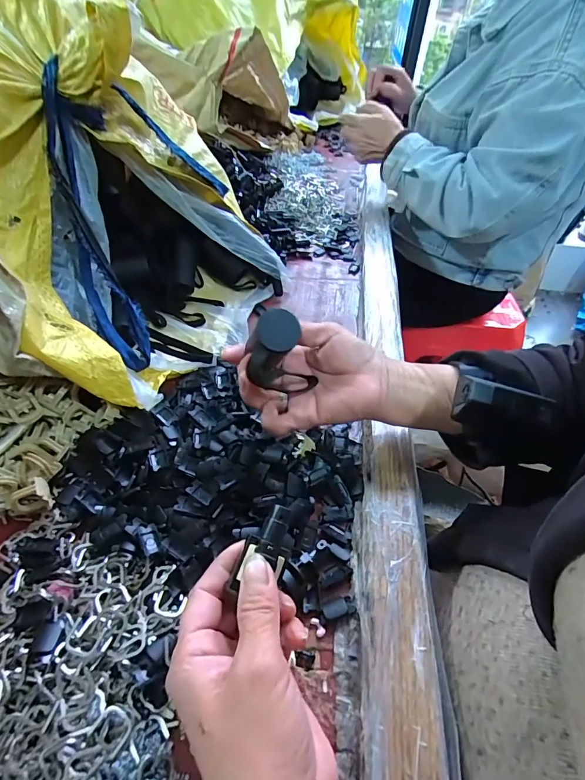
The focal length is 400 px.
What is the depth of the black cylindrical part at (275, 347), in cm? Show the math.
Opposite edges: (281, 308), (281, 392)
Actual size ≈ 5.9 cm
Apparent size = 392 - 308 = 84 px
Distance from the camera = focal length · actual size / apparent size = 400 · 5.9 / 84 = 28.1 cm
